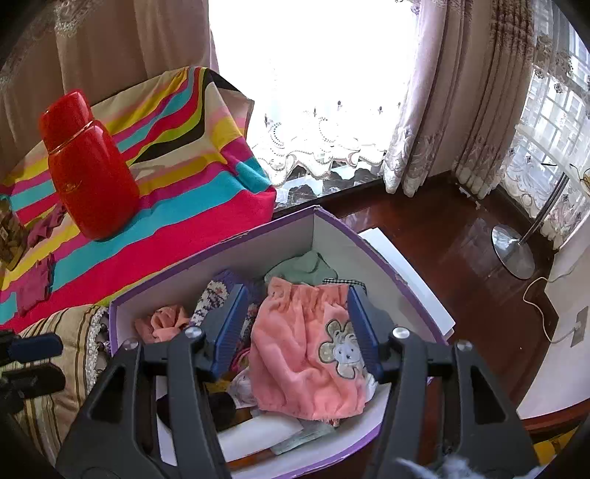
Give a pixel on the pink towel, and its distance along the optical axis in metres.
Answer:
(302, 361), 0.207 metres

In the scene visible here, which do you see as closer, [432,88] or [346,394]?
[346,394]

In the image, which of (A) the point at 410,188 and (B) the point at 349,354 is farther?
(A) the point at 410,188

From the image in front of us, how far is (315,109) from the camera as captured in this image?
84.0 centimetres

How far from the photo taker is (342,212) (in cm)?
118.8

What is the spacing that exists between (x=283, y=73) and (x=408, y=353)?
85.8 centimetres

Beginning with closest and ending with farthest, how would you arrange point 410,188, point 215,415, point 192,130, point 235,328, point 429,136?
point 235,328 → point 215,415 → point 192,130 → point 429,136 → point 410,188

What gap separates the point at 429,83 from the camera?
651 millimetres

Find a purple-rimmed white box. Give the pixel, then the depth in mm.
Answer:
[221, 247], 252 mm

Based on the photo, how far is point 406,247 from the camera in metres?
1.046

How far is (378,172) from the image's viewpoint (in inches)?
47.92

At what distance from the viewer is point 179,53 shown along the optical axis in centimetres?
43.7

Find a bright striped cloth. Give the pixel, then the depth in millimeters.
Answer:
(177, 206), 309 millimeters

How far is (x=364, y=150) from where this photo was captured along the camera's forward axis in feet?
3.705

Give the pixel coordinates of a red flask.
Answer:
(89, 170)

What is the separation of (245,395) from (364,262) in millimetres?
211

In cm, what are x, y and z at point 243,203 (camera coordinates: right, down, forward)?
(-7.5, -3.7, 30.7)

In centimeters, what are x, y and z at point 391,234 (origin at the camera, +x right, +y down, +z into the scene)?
(47.4, 2.2, 109.4)

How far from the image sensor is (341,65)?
731mm

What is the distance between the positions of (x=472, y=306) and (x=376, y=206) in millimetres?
756

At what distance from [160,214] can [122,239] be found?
0.239 ft
